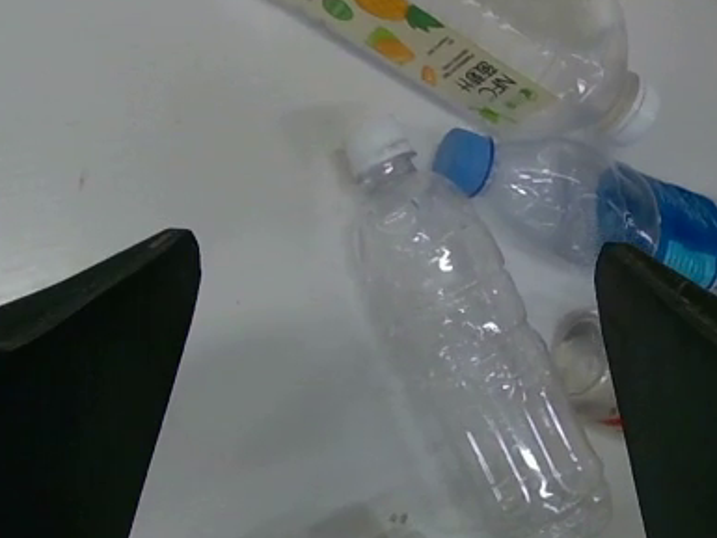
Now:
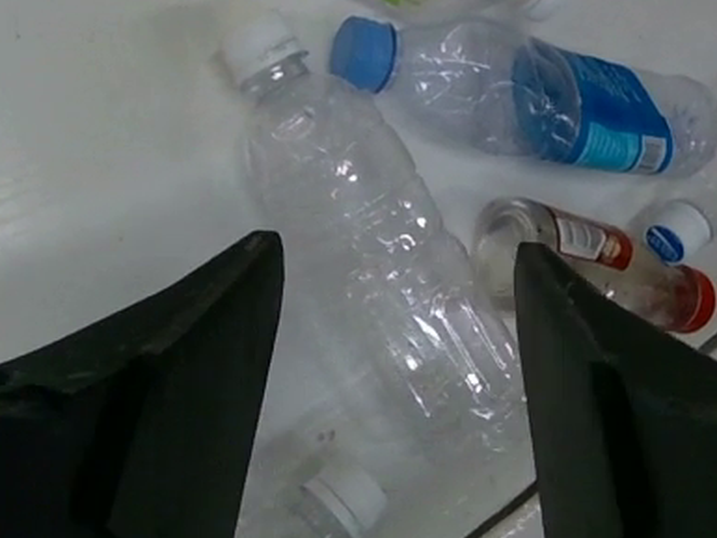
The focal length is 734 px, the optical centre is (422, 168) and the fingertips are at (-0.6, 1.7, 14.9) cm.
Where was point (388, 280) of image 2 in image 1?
[472, 362]
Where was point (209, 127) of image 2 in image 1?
[325, 214]
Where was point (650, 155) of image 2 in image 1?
out of view
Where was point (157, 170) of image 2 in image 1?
[277, 244]
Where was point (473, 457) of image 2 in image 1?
out of view
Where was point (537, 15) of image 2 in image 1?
[621, 140]
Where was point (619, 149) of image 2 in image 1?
[696, 268]
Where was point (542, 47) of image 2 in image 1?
[626, 170]
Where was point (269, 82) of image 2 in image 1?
[380, 176]
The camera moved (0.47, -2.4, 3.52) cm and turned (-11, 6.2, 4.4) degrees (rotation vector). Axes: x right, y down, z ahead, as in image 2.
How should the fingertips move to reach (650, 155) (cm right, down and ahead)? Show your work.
Match in image 1: out of view, so can't triangulate
Depth by eye ≈ 37.8 cm
Right of the camera = (x − centre x) × depth ÷ focal length = (650 − 422) × 37.8 ÷ 734 = 11.7 cm
Down from the camera = (y − centre y) × depth ÷ focal length = (155 − 168) × 37.8 ÷ 734 = -0.7 cm
Offset = (right, down, depth) − fingertips = (11.7, -0.7, 37.8) − (-0.6, 1.7, 14.9) = (12.3, -2.4, 22.9) cm
Between the fingers? no
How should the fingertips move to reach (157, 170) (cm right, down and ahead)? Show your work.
Match in image 1: (277, 244)
Lens distortion: small
Corrected for the turn = (277, 244) rotated by (11, -6.2, -4.4) degrees = (194, 117)
Shift in y = 117 − 170 = -53 px
Pixels from centre = 117 − 168 = -51 px
Depth = (focal length × move down − pixels from centre × move ahead) ÷ shift = (734 × (-2.4) − (-51) × 3.52) ÷ (-53) = (-1761.6 − (-179.52)) ÷ (-53) = -1582.08 ÷ (-53) = 29.9 cm
Right of the camera = (x − centre x) × depth ÷ focal length = (157 − 422) × 29.9 ÷ 734 = -10.8 cm
Down from the camera = (y − centre y) × depth ÷ focal length = (170 − 168) × 29.9 ÷ 734 = 0.1 cm
Offset = (right, down, depth) − fingertips = (-10.8, 0.1, 29.9) − (-0.6, 1.7, 14.9) = (-10.2, -1.6, 15.0) cm
Between the fingers? no
